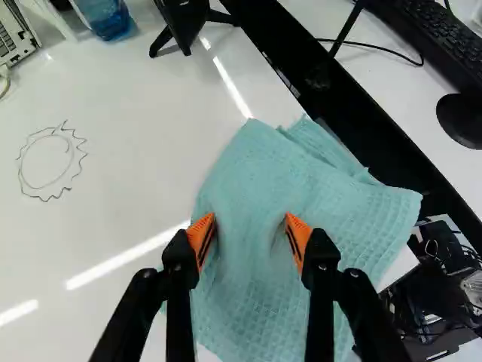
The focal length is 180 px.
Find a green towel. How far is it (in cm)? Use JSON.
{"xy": [324, 177], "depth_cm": 20.5}
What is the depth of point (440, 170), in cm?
22.0
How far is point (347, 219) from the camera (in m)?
0.194
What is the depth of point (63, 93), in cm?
26.4
